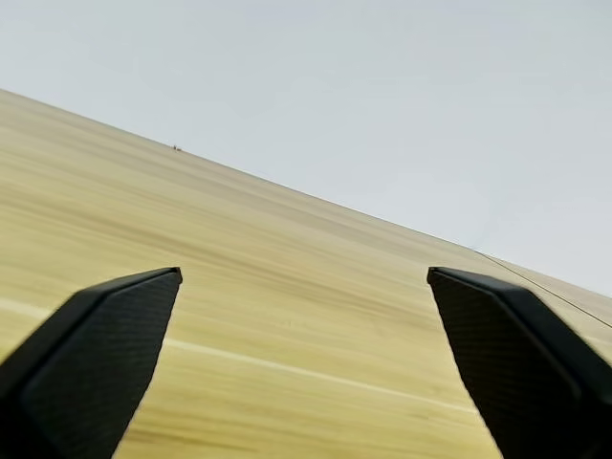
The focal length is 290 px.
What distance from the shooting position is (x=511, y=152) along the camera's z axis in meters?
0.56

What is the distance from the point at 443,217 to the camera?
2.014 feet

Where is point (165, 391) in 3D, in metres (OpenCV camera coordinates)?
(-0.068, 0.070, 0.140)

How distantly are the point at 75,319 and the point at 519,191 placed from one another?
73.1cm

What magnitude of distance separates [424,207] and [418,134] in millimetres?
147

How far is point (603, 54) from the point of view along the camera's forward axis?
49.0 cm

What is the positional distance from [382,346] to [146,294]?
0.19 m

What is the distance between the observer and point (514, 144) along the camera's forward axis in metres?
0.55

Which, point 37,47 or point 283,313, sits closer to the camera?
point 283,313

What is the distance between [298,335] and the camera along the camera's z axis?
207 millimetres

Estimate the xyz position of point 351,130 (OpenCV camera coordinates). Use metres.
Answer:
(0.081, -0.213, 0.528)

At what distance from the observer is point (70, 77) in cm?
49.5

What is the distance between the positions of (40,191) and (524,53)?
710 mm

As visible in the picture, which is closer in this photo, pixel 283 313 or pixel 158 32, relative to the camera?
pixel 283 313

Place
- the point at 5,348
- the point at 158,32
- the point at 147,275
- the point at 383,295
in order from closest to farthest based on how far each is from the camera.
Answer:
the point at 147,275 → the point at 5,348 → the point at 383,295 → the point at 158,32

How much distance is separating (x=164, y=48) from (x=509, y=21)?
1.861 feet

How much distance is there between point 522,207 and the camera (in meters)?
0.61

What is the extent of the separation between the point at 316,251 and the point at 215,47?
38.7 cm

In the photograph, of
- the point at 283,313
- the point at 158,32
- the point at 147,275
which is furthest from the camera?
the point at 158,32

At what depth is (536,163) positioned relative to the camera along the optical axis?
0.57 meters

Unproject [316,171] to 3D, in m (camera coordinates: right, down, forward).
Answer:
(0.017, -0.147, 0.562)

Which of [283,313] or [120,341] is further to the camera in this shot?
[283,313]

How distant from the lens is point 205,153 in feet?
1.79
